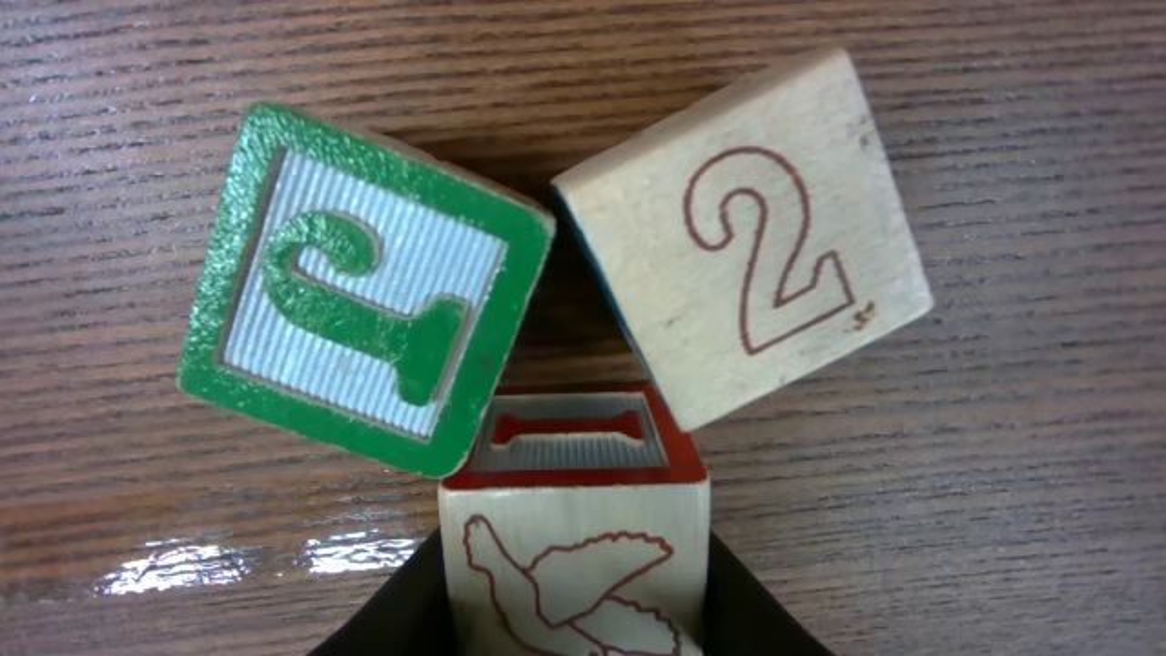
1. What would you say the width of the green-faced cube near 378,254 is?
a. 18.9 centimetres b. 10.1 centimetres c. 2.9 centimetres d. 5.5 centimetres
c
